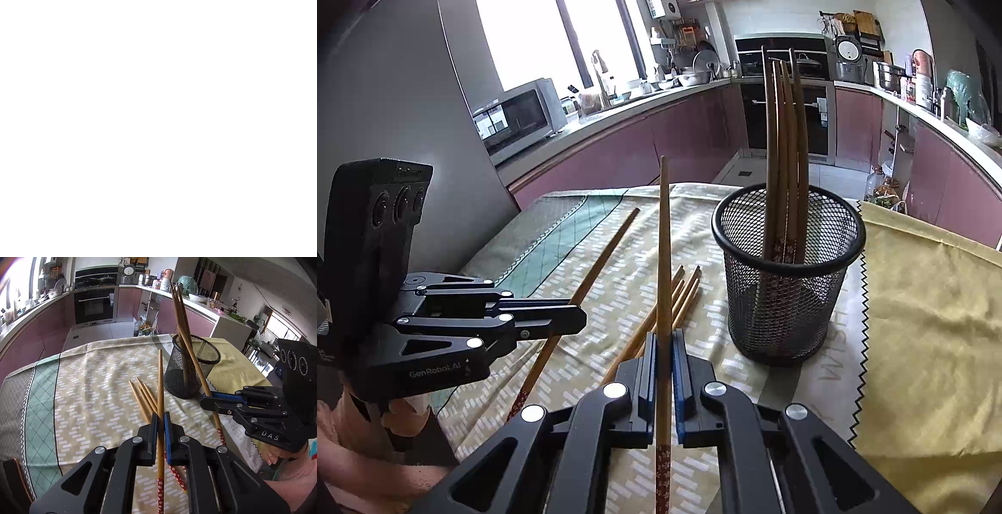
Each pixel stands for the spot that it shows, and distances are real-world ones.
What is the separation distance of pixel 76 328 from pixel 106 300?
0.773 m

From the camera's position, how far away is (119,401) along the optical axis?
204 millimetres

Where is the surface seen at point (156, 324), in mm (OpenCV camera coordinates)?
(-45, -791, 1475)

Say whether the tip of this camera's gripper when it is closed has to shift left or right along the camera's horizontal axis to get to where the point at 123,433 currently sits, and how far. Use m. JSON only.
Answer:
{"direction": "left", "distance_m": 0.055}

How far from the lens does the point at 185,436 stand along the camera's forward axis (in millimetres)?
81

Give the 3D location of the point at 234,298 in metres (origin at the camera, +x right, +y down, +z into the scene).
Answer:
(2.820, -3.245, 3.070)

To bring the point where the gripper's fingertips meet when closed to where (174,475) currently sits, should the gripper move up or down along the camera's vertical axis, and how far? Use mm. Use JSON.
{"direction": "down", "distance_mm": 96}

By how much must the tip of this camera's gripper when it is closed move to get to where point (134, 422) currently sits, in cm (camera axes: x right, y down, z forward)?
(-4.2, 2.5, 5.5)

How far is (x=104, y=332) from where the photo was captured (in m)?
1.762

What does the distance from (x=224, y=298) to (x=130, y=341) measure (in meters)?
4.652

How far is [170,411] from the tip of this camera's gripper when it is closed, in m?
0.087

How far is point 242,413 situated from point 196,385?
115mm

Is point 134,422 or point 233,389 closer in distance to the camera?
point 134,422

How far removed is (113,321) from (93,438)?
8.092 feet

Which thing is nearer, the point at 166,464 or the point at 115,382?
the point at 166,464

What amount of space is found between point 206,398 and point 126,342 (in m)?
0.268

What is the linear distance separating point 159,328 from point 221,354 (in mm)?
1176

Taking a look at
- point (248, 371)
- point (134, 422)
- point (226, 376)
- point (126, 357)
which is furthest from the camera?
point (248, 371)

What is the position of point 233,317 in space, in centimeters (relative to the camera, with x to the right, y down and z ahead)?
(67.6, -62.0, 84.7)

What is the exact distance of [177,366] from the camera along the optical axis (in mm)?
201

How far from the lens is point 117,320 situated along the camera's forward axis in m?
2.069

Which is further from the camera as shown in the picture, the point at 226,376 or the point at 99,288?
the point at 99,288

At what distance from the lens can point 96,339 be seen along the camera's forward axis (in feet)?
5.250

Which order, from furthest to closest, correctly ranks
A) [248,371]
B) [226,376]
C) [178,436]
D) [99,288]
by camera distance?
[99,288]
[248,371]
[226,376]
[178,436]

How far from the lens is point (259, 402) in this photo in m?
0.126

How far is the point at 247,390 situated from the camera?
145 mm

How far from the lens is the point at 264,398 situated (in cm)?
12.0
